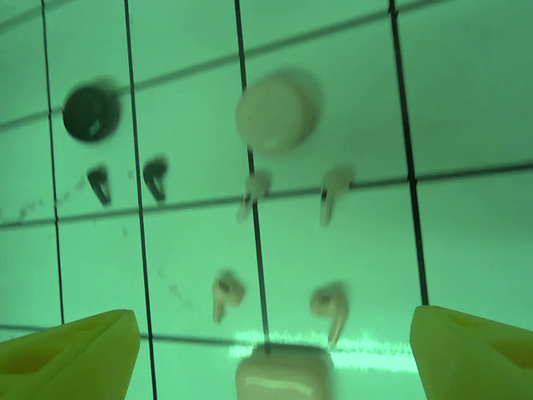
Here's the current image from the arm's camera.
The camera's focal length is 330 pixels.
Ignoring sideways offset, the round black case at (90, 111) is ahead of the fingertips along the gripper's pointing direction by 197 millimetres.
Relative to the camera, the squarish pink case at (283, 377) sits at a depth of 202 millimetres.
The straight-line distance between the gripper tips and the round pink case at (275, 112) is 138 millimetres.
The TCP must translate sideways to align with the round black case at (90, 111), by 143 millimetres left.
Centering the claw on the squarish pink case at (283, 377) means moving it 8 millimetres right and 114 millimetres down.
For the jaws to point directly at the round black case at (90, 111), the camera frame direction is up.
